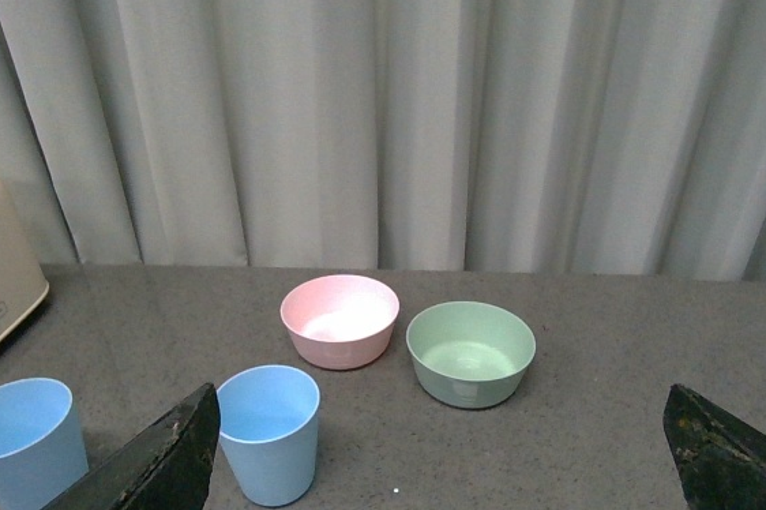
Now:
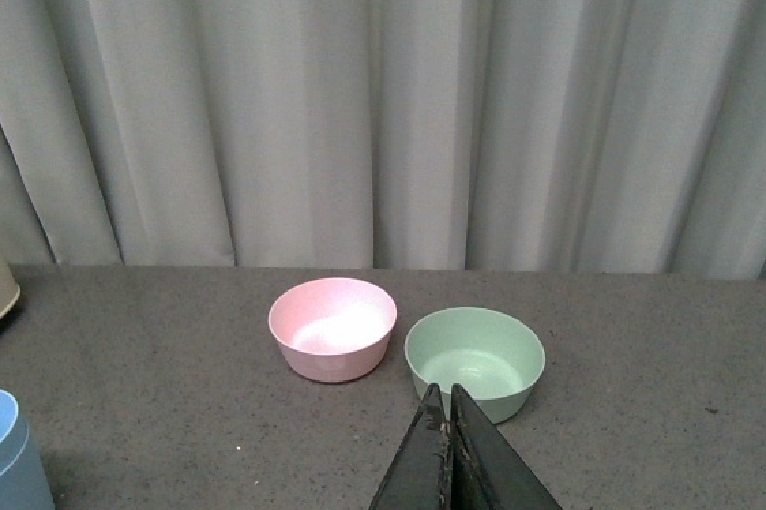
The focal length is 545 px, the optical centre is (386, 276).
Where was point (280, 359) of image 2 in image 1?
[290, 349]
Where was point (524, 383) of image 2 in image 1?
[515, 369]
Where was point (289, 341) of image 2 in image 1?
[300, 330]
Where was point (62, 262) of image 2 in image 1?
[85, 261]
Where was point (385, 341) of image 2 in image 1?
[388, 332]
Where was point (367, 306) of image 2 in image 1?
[371, 300]
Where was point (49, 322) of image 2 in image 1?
[76, 315]
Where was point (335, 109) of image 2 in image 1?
[344, 119]
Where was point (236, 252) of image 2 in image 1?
[249, 253]
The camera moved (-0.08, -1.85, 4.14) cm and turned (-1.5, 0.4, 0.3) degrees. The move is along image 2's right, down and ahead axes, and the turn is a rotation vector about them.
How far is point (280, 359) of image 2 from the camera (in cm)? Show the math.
Match in image 1: (290, 349)
Lens distortion: small
With the camera's turn undone = (290, 349) rotated by (1.5, -0.4, -0.3) degrees = (287, 335)
Parallax in y = 335 - 359 = -24 px
Pixels from centre = 335 - 276 = 59 px
Depth = (focal length * move down - pixels from centre * move ahead) / parallax = (545 * (-1.85) - 59 * 4.14) / (-24) = (-1008.25 - 244.26) / (-24) = -1252.51 / (-24) = 52.2 cm
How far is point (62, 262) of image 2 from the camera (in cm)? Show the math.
Match in image 1: (85, 261)
Lens distortion: small
With the camera's turn undone = (85, 261) rotated by (1.5, -0.4, -0.3) degrees = (80, 248)
Parallax in x = 80 - 62 = 18 px
Pixels from centre = 80 - 386 = -306 px
Depth = (focal length * move right - pixels from centre * move ahead) / parallax = (545 * (-0.08) - (-306) * 4.14) / 18 = (-43.6 - (-1266.84)) / 18 = 1223.24 / 18 = 68.0 cm
